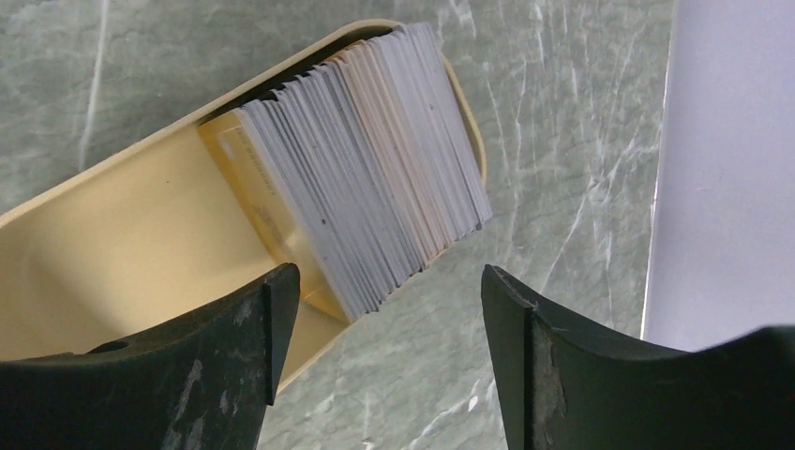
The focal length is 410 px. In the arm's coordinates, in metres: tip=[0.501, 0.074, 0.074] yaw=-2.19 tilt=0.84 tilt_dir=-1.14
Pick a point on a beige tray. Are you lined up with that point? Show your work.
Beige tray: at (130, 244)
Spot straight below the gripper: (379, 268)
Gap right in the picture ~ -0.085 m
Gap up in the picture ~ 0.008 m
Picture right, in the arm's axes = (cos(yaw), sin(yaw)) = (cos(-2.19), sin(-2.19)) = (-0.580, -0.814)
Picture up, in the arm's axes = (-sin(yaw), cos(yaw)) = (0.814, -0.580)
Move = gap right * picture right + gap up * picture up = -0.085 * (-0.580, -0.814) + 0.008 * (0.814, -0.580) = (0.056, 0.065) m
Goal = tip + move = (0.501, 0.074) + (0.056, 0.065) = (0.557, 0.139) m
Distance to move = sqrt(0.056**2 + 0.065**2) = 0.086 m
Lined up (within 0.02 m)? 0.086 >= 0.02, so no
